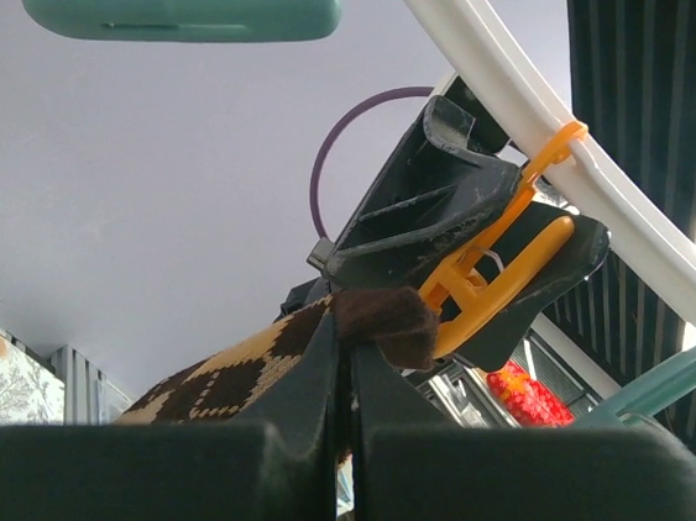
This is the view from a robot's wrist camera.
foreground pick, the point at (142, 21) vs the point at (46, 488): the point at (46, 488)
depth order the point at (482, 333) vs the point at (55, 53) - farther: the point at (55, 53)
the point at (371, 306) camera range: 0.12 m
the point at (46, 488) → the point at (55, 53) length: 0.72 m
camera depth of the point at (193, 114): 0.72 m
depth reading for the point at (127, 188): 0.74 m
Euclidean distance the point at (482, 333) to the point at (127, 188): 0.68 m
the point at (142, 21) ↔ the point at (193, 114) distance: 0.66 m
